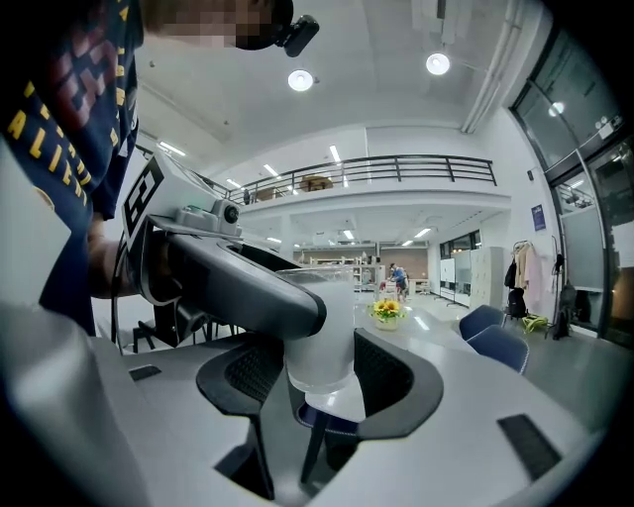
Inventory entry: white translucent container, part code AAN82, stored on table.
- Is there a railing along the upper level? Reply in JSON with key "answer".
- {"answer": "yes"}
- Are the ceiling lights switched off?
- No, they are on.
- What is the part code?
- AAN82
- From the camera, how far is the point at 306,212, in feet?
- 11.1 feet.
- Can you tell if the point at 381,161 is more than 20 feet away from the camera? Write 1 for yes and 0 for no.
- 0
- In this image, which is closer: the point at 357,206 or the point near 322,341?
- The point near 322,341.
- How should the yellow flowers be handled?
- Gently, holding the pot or base.
